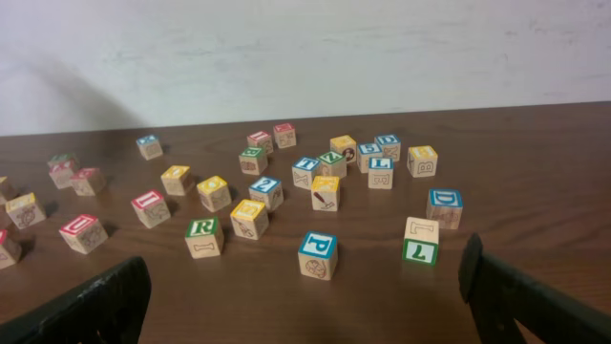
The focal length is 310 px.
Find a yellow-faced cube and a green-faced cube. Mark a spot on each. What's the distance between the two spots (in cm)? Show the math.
Yellow-faced cube: at (249, 214), depth ~ 33.2 cm
Green-faced cube: at (204, 238), depth ~ 31.5 cm
Offset in the image plane ~ 4.8 cm
Depth offset = 33.2 - 31.5 = 1.7 cm
Straight-line distance = sqrt(offset in the image plane**2 + depth offset**2) = sqrt(4.8**2 + 1.7**2) = 5.1 cm
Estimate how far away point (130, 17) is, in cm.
54.7
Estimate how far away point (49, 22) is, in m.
0.564
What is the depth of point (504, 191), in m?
0.375
